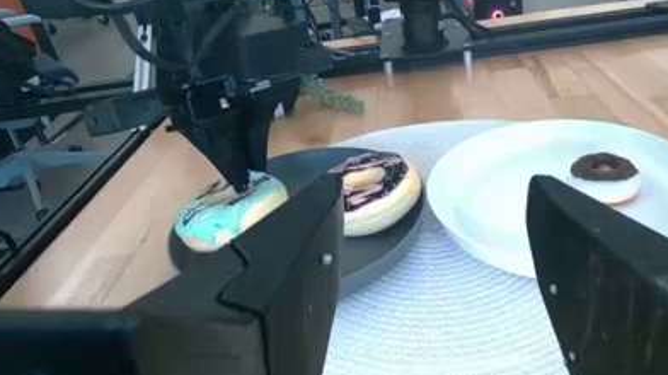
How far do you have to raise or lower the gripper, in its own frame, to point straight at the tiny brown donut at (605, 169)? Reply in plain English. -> It's 12.0cm down in the gripper's frame.
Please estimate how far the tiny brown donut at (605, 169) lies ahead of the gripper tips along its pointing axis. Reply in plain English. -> Around 26.8cm to go.
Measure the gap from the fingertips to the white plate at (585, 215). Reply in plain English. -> Approximately 3.1cm.
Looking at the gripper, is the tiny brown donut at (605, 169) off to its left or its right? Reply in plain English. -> Right.
